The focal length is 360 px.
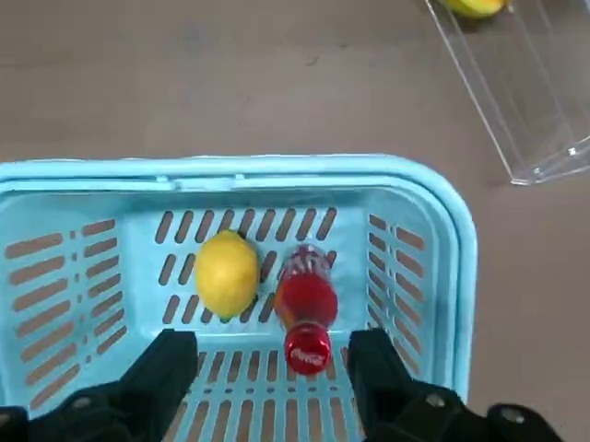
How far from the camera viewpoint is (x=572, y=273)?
0.397m

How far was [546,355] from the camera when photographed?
1.359 ft

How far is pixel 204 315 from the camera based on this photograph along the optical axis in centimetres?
40.2

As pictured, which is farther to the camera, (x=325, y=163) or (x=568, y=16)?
(x=568, y=16)

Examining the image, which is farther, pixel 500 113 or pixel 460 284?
pixel 500 113

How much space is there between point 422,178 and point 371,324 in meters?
0.215

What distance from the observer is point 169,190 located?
20.8 cm

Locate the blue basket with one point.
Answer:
[452, 239]

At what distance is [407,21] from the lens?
351 millimetres

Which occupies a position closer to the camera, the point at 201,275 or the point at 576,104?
the point at 201,275

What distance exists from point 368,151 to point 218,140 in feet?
0.516

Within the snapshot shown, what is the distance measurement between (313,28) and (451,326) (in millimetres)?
301

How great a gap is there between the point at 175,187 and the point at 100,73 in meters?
0.237

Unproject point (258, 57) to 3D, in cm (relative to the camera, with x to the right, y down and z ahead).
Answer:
(-3.9, -16.8, 35.7)

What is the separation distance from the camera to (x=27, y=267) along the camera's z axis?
0.264m

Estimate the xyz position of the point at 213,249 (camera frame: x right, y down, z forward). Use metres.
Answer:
(-0.081, 0.023, 0.341)

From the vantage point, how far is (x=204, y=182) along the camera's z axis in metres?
0.210

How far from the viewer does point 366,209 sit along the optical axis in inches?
14.75
